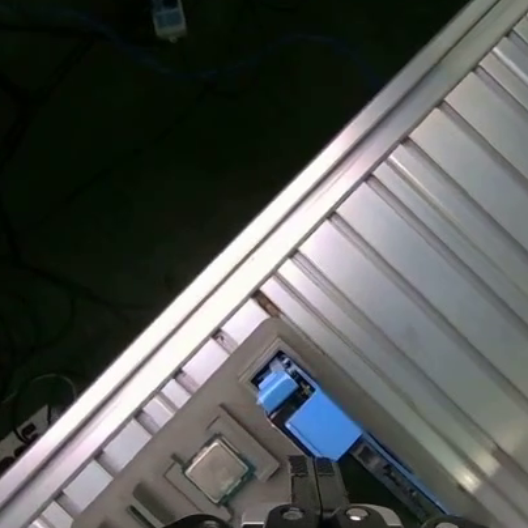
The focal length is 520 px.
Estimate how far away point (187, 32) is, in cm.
121.3
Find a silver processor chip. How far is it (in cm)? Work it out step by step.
Location: (217, 469)
Opposite edges: (199, 488), (235, 453)
Size in the image = √((235 - 199)² + (488 - 453)²) = 50 px
Actual size ≈ 3.3 cm
Depth = focal length × actual size / size in the image = 520 × 3.3 / 50 = 34.3 cm
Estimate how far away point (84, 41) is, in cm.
119.3
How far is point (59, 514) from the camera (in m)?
0.358
